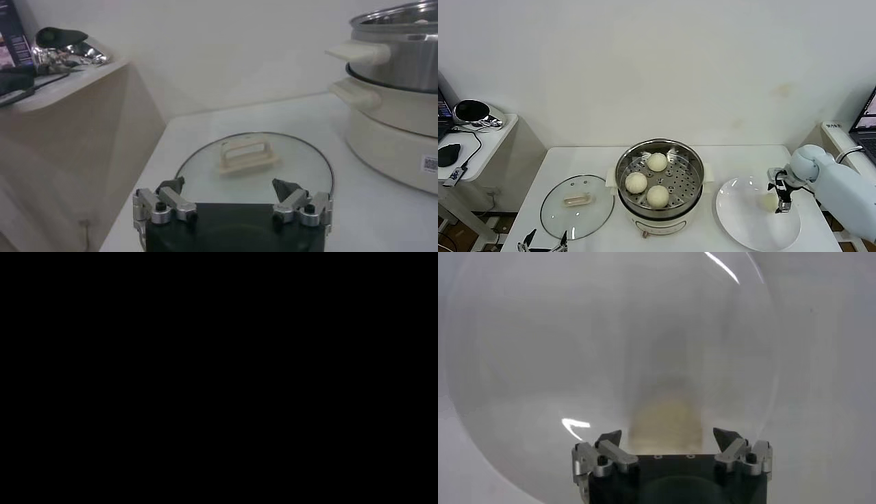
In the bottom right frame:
[request] How long would a straight line from the spot at (514, 447) to the bun seen at (667, 423) be? Use centimeters. Leave out the unit.
[reply] 15.4
[request] Give me the range from the camera to the spot at (481, 293). Use centimeters. Leave out the unit.
[reply] 19.3
[request] Could you work out the distance between the spot at (720, 264) and the spot at (487, 276)? Use centimeters. Leave out the unit.
[reply] 21.3
[request] Check which of the bun seen at (667, 423) and the spot at (792, 444) is farther from the camera.
[reply] spot at (792, 444)
